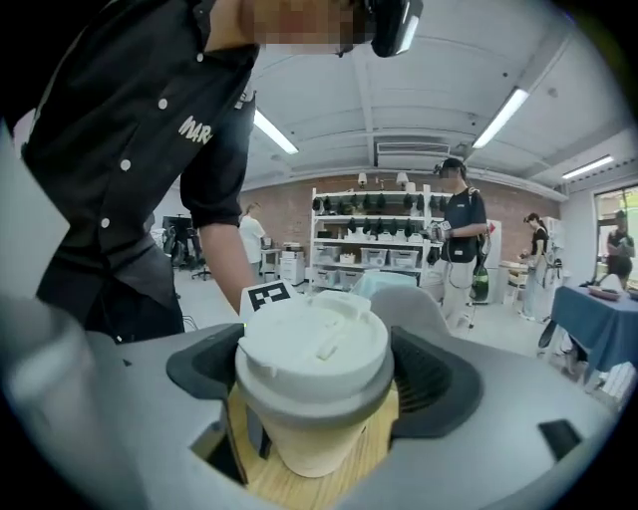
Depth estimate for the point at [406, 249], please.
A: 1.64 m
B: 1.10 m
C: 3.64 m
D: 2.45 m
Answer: D: 2.45 m
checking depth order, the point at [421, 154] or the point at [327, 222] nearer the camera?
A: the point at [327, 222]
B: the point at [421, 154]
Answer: B: the point at [421, 154]
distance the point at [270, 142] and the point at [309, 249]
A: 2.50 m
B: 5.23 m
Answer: A: 2.50 m
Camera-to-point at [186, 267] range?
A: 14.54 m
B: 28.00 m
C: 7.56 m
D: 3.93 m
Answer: D: 3.93 m
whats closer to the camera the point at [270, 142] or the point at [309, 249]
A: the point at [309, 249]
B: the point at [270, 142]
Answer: B: the point at [270, 142]
